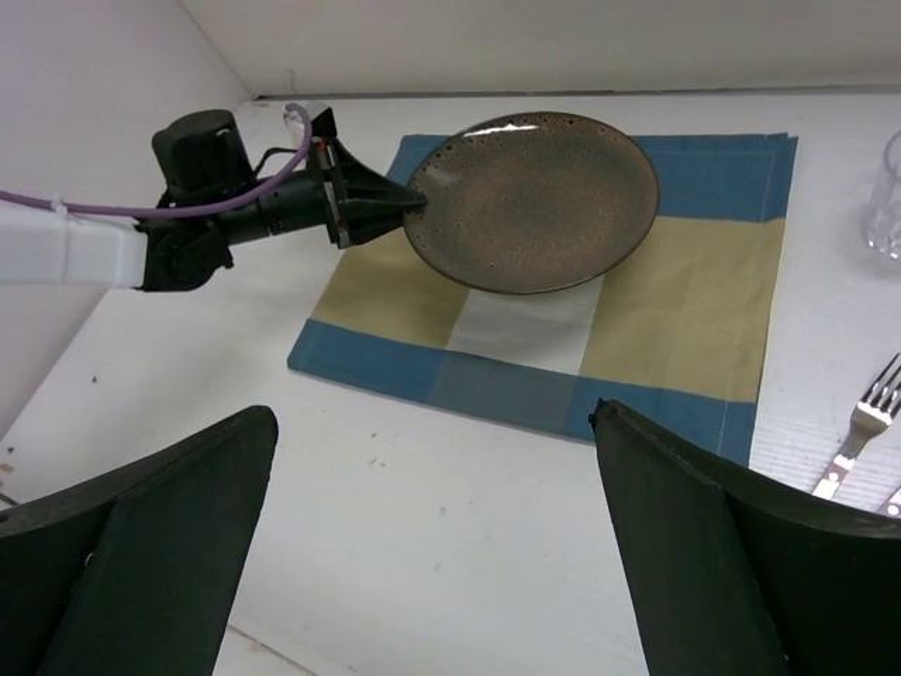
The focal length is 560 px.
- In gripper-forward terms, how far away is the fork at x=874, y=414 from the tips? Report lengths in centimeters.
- 14.3 centimeters.
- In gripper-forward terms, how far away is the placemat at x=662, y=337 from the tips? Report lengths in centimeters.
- 24.4 centimeters.
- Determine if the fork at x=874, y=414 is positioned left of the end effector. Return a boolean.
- False
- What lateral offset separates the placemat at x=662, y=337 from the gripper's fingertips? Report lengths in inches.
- Right by 7.7 inches.
